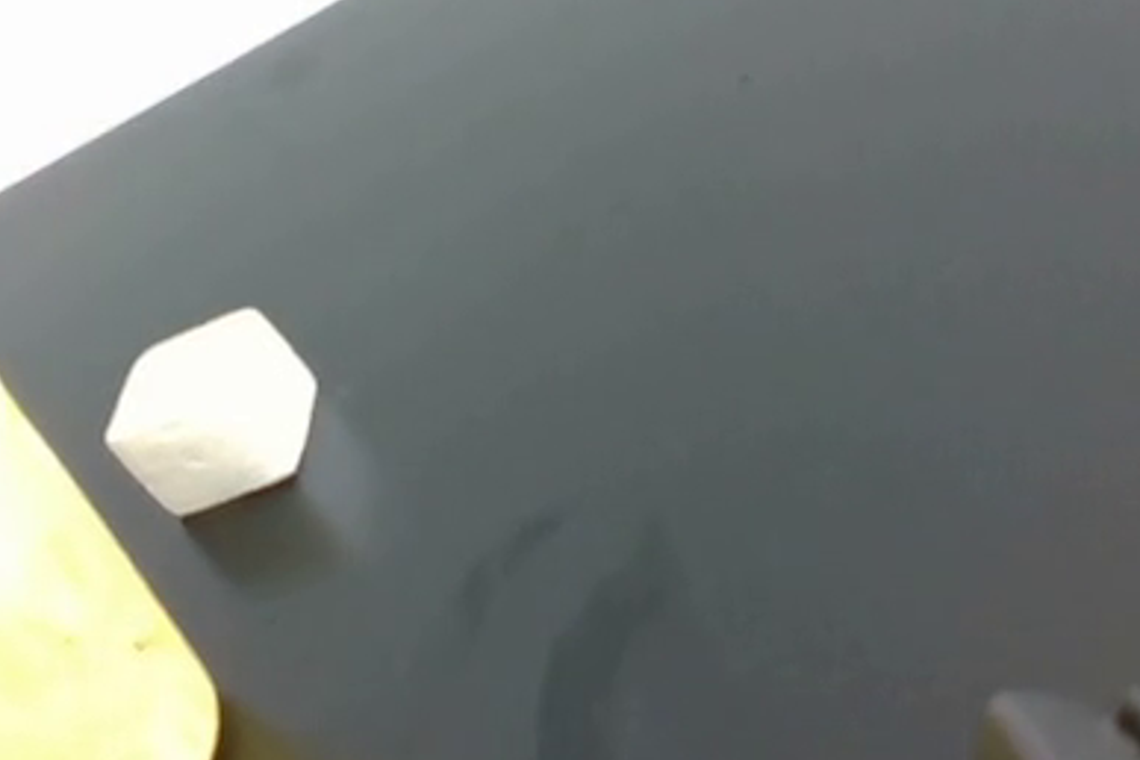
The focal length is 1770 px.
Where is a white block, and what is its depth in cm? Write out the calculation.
Position in the image: (213, 407)
Endpoints: (114, 453), (311, 375)
Apparent span = √((311 - 114)² + (453 - 375)²) = 212 px
Physical span ≈ 4.1 cm
Depth = focal length × physical span / apparent span = 1770 × 4.1 / 212 = 34.2 cm
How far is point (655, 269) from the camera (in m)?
0.320
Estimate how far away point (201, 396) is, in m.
0.328
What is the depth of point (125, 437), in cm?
33.0
